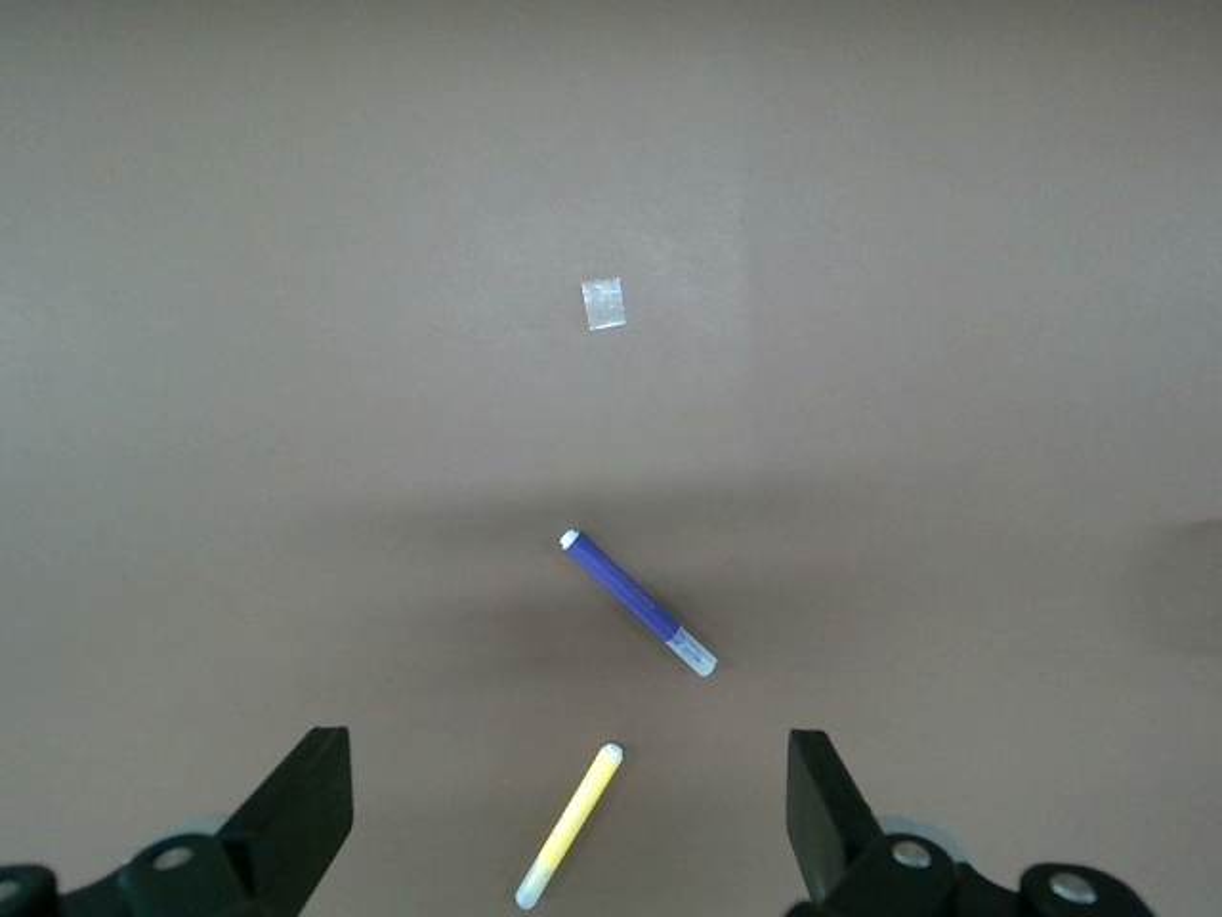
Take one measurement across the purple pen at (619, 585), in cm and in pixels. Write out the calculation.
True size ≈ 13.4 cm
Endpoints: (564, 533), (710, 671)
Size in pixels = sqrt((710 - 564)^2 + (671 - 533)^2) = 201 px
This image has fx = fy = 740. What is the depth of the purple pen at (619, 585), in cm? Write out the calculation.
Depth = focal length * true size / size in pixels = 740 * 13.4 / 201 = 49.3 cm
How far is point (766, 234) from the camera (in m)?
0.460
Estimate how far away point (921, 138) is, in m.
0.452
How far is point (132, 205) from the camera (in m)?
0.456
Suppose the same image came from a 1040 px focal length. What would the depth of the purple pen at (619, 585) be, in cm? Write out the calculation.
Depth = focal length * true size / size in pixels = 1040 * 13.4 / 201 = 69.3 cm
